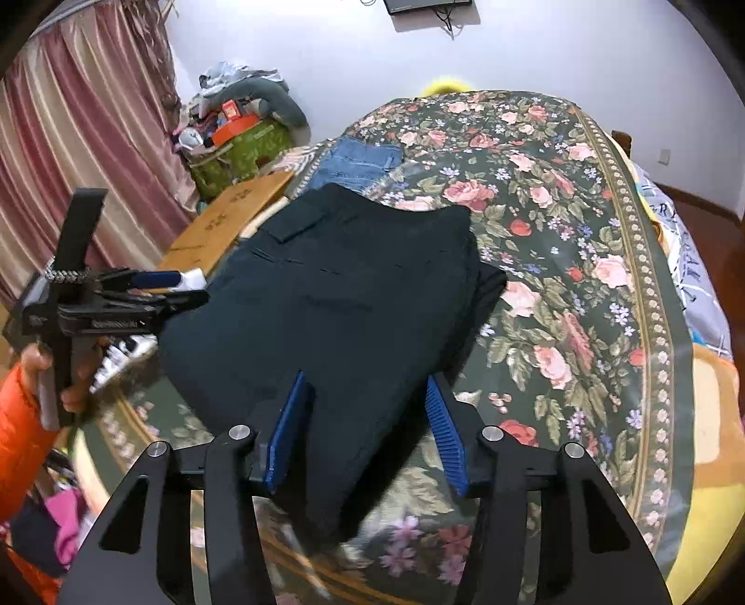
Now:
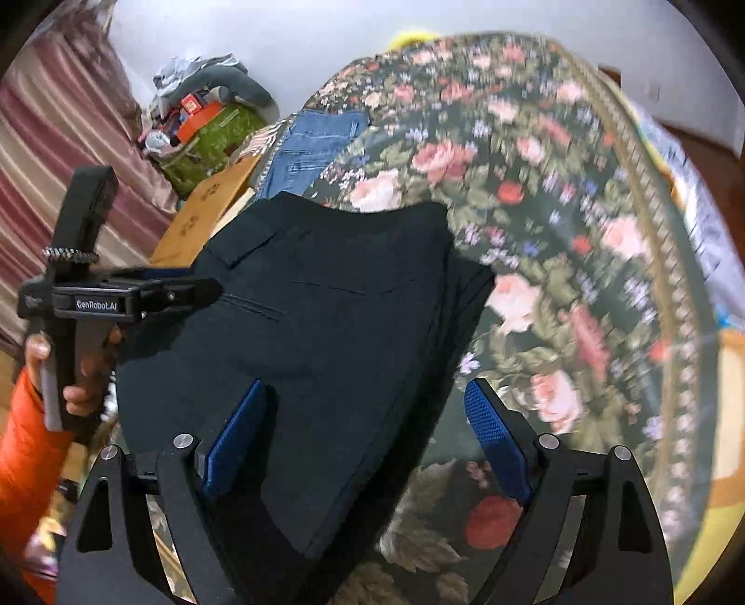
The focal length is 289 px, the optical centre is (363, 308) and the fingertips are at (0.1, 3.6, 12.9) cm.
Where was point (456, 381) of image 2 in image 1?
[477, 340]
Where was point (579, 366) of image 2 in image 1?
[570, 350]
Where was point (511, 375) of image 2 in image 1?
[518, 342]
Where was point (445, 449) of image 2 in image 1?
[471, 384]
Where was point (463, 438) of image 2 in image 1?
[486, 378]
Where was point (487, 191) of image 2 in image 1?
[502, 224]
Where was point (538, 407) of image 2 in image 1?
[539, 366]
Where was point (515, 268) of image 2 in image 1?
[521, 278]
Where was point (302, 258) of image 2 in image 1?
[348, 238]
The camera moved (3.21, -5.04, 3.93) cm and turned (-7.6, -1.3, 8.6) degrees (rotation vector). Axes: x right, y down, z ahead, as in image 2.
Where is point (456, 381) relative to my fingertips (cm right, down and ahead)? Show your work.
In image 1: (477, 340)
Lens distortion: small
Corrected for the turn = (477, 340) rotated by (7.6, 1.3, -8.6) degrees = (485, 284)
Shift in y = 284 - 381 = -97 px
Pixels from centre = 284 - 308 = -24 px
Depth = (focal length * move down - pixels from centre * move ahead) / shift = (289 * (-5.04) - (-24) * 3.93) / (-97) = (-1456.56 - (-94.32)) / (-97) = -1362.24 / (-97) = 14.0 cm
Right of the camera: about 4.8 cm
Down from the camera: about 3.8 cm
From the fingertips = (right, down, depth) - fingertips = (4.8, 3.8, 14.0) - (0.1, 3.6, 12.9) = (4.7, 0.2, 1.1) cm
Between the fingers? maybe
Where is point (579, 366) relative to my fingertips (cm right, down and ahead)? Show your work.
In image 1: (570, 350)
Lens distortion: too large to triangulate
Depth: about 13.4 cm
Right of the camera: about 12.9 cm
Down from the camera: about 3.4 cm
From the fingertips = (right, down, depth) - fingertips = (12.9, 3.4, 13.4) - (0.1, 3.6, 12.9) = (12.8, -0.2, 0.5) cm
Between the fingers? no
